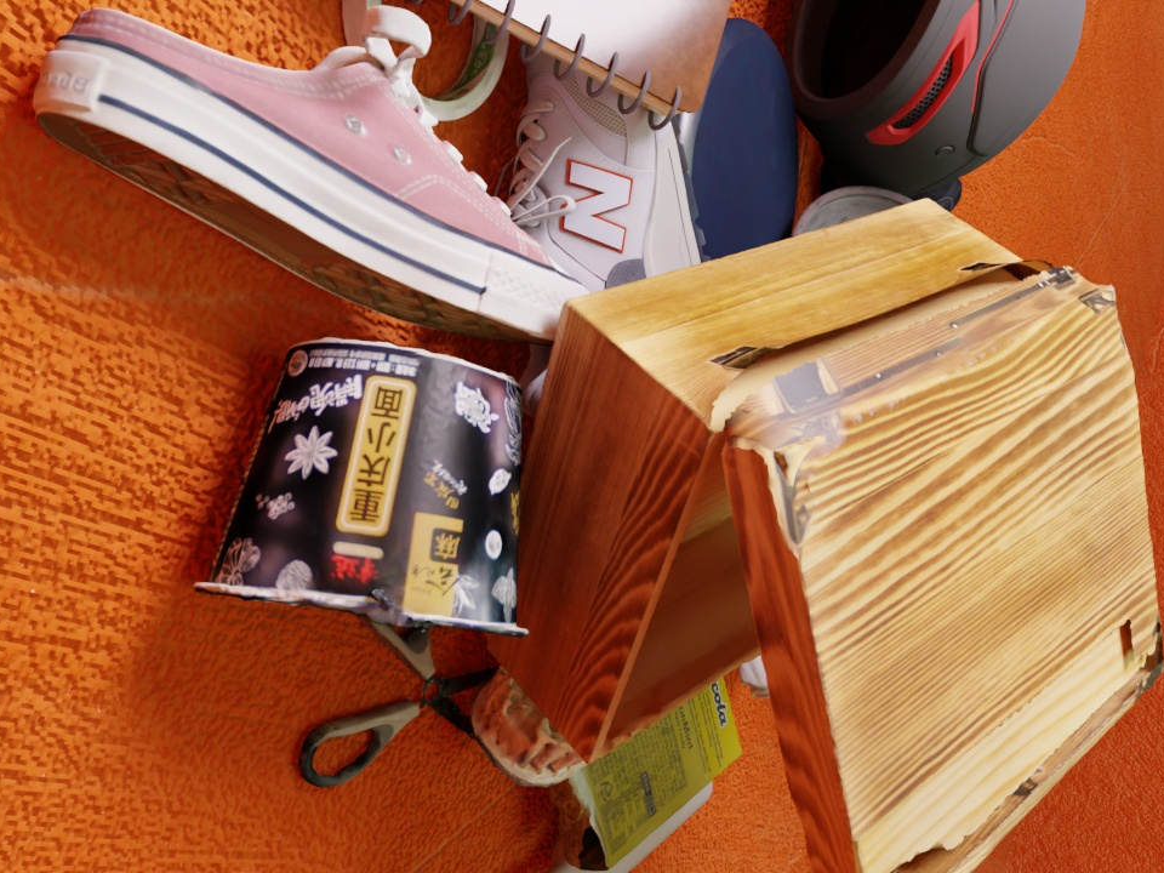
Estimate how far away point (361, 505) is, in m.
0.428
